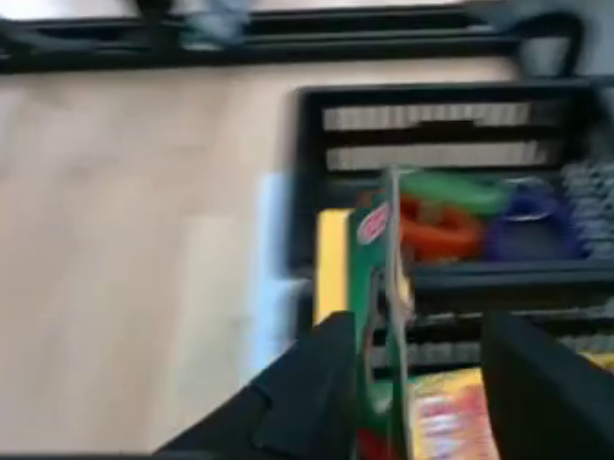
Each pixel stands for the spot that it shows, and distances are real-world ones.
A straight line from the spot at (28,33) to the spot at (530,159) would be 562 millimeters long.
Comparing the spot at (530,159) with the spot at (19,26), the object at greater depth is the spot at (19,26).
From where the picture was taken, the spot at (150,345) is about 431 millimeters away.
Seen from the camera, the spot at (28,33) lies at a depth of 648 millimeters.
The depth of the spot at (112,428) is 394 millimeters.
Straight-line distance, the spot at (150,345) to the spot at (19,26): 412 millimeters.
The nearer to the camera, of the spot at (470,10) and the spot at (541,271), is the spot at (541,271).
